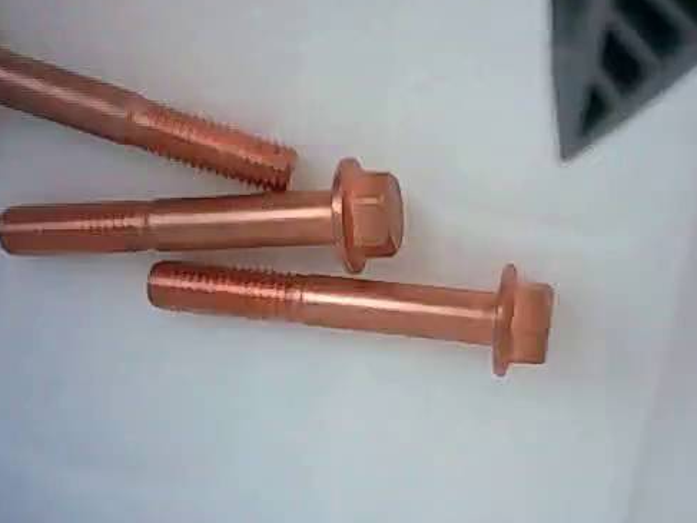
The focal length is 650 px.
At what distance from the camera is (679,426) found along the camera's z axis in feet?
0.79

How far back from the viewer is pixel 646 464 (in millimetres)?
239

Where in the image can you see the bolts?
(345,304)

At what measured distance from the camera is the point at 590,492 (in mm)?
238

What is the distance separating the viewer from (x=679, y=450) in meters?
0.24

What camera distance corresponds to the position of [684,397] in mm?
240

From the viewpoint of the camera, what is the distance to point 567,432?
9.36 inches

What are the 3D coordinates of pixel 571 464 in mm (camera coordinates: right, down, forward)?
(80, 73, 238)

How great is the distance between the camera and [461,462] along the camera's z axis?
234mm

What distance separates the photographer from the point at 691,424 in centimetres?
24.0
